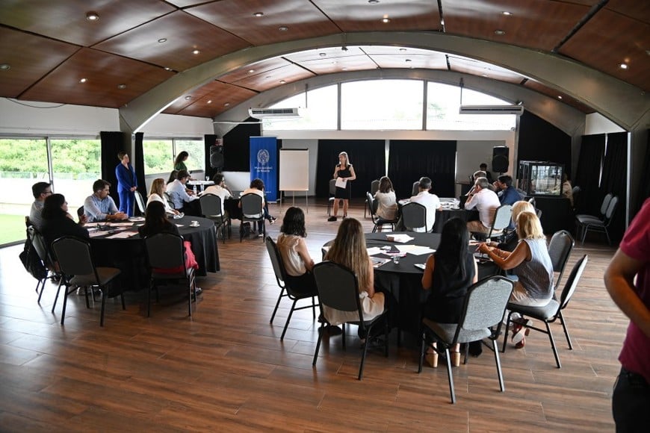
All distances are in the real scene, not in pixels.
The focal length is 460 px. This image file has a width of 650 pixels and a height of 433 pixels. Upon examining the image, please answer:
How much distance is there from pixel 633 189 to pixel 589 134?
3326 millimetres

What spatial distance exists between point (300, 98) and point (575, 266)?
38.2 ft

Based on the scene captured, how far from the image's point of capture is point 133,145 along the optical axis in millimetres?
10680

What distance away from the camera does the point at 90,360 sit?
3.74m

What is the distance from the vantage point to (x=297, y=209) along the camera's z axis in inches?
161

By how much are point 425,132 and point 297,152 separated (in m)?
3.83

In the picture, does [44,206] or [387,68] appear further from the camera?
[387,68]

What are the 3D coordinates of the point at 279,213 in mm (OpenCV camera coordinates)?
(-1186, -87, 11930)

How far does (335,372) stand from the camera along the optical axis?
356 centimetres

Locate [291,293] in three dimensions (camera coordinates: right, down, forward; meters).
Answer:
(-0.30, 0.68, 4.11)

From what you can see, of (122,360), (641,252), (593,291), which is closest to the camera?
(641,252)

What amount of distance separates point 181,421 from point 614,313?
14.2ft

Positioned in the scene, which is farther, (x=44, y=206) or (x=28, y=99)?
(x=28, y=99)

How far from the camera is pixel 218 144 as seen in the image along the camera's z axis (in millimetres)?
14844

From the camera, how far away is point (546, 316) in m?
3.56

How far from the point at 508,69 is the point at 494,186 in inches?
87.0

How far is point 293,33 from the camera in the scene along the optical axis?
8.32 metres

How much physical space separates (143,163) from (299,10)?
649 cm

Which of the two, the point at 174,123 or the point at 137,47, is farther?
the point at 174,123

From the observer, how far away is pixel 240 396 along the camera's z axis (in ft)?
10.6

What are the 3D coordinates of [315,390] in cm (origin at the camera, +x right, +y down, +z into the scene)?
(-7, 124, 330)

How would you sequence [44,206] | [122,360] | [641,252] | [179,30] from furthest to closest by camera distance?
[179,30] > [44,206] > [122,360] > [641,252]

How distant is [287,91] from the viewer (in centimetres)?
1398
